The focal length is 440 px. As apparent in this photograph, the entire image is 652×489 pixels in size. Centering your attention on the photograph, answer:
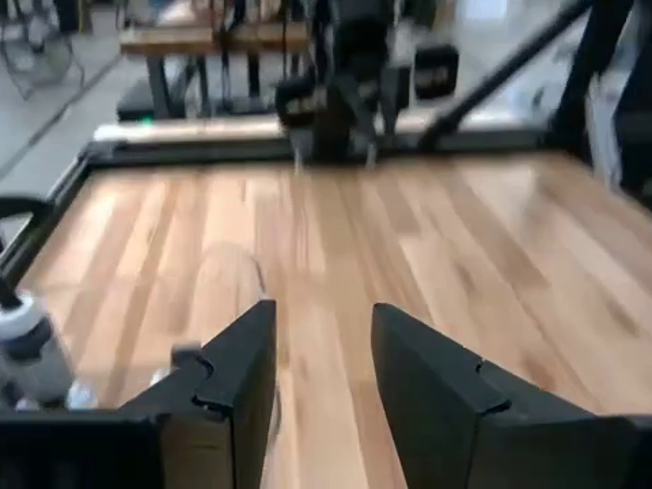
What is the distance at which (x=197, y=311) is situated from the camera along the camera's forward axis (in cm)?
41.3

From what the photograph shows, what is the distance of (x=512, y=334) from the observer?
0.403 metres

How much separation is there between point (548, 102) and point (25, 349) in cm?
77.1

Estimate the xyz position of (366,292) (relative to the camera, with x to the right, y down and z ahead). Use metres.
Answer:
(0.039, 0.048, 0.442)

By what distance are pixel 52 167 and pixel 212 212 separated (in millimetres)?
2150

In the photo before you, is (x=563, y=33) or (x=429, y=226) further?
(x=563, y=33)

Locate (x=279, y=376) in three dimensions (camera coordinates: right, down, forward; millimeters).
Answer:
(-39, 108, 356)

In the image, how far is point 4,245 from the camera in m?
0.481

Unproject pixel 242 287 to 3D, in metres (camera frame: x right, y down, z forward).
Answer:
(-0.085, 0.044, 0.443)

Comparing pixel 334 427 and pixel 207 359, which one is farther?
pixel 334 427

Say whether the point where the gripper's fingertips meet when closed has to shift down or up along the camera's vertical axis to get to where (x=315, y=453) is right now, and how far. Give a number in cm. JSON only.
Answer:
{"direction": "down", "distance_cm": 12.6}

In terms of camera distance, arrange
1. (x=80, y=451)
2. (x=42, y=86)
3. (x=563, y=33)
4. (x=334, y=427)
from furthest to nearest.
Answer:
(x=42, y=86), (x=563, y=33), (x=334, y=427), (x=80, y=451)

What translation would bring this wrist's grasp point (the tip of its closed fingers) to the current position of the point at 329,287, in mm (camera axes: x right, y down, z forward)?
(1, 23, 337)

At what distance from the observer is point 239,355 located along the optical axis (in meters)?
0.073

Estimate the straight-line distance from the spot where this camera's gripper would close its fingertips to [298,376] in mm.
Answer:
264

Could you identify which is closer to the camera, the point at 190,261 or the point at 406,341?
the point at 406,341

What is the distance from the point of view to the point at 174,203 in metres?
0.579

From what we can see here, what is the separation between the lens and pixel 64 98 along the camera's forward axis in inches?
122.70

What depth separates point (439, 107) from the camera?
2.396ft

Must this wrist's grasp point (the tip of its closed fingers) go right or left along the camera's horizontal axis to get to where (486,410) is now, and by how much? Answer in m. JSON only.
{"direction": "right", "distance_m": 0.020}

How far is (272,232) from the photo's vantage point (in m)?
0.525

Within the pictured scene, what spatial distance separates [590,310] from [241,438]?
0.453 m

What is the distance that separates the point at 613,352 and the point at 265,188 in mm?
434

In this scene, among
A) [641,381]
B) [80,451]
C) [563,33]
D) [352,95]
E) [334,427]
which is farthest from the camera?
[563,33]

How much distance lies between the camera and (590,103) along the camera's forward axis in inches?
26.36

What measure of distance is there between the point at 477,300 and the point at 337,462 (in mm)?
217

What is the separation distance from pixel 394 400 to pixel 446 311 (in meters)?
0.351
